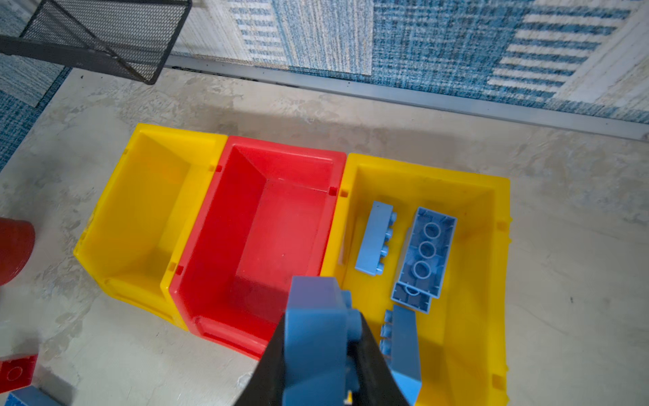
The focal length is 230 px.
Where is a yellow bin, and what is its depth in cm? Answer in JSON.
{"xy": [131, 243], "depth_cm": 26.6}
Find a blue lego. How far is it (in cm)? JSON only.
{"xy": [382, 219], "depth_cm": 21.4}
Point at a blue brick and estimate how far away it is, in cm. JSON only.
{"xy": [427, 247], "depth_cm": 19.4}
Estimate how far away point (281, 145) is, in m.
0.21
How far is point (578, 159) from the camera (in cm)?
23.1
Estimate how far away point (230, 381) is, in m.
0.24
